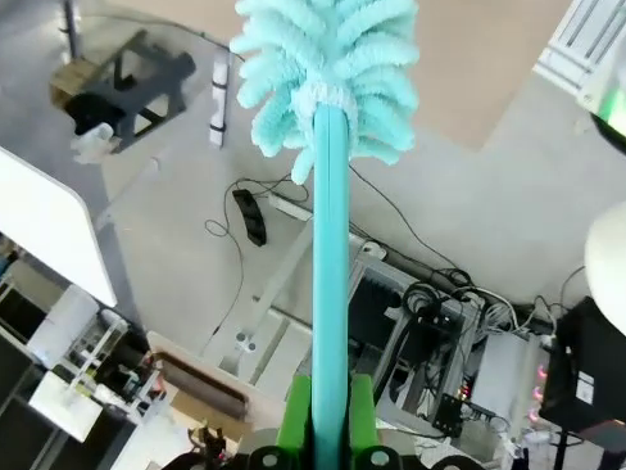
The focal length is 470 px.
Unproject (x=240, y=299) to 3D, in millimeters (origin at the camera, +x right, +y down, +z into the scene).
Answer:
(-478, 423, 3026)

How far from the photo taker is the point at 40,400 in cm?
410.6

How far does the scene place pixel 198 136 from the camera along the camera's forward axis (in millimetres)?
2131

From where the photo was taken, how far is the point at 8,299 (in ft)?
19.085

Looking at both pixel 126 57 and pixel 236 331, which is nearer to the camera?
pixel 126 57

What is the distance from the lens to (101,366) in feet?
14.683

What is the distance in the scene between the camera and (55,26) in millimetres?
1992

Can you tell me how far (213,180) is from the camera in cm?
229.6

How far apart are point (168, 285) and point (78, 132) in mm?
1958

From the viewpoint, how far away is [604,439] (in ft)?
4.890

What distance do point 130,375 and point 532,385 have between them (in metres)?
4.031

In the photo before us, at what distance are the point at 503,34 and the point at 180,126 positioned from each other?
1912 millimetres

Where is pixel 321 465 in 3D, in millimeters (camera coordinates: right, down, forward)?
(2, 64, 118)

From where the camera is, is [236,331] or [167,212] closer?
[167,212]

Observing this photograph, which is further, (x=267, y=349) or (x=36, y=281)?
(x=36, y=281)

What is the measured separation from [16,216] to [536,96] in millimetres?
1786

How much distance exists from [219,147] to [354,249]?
77.5cm

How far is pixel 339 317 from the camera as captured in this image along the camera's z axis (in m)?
0.126

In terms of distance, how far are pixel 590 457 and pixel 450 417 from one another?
1.662 meters

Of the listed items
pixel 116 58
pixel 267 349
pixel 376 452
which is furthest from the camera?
pixel 267 349

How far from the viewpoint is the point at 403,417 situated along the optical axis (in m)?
1.552

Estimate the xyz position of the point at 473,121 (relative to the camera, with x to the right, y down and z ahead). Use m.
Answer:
(0.191, -0.138, 0.526)

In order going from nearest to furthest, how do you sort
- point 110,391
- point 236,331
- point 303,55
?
1. point 303,55
2. point 236,331
3. point 110,391
